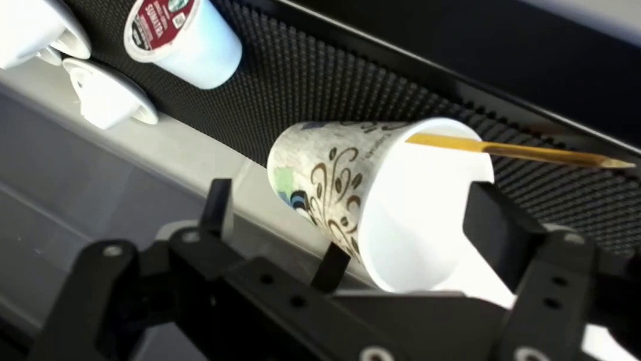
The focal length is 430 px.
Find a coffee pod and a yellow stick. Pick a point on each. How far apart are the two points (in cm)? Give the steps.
Coffee pod: at (180, 37), depth ≈ 20.1 cm
Yellow stick: at (529, 152), depth ≈ 20.1 cm
Gap across the image ≈ 17.0 cm
Depth gap = 20.1 - 20.1 = 0.0 cm
Total distance = √(gap across the image² + depth gap²) = √(17.0² + 0.0²) = 17.0 cm
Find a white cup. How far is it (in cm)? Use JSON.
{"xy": [14, 27], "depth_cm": 34.5}
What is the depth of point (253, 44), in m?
0.25
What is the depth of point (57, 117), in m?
0.55
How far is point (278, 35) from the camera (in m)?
0.23
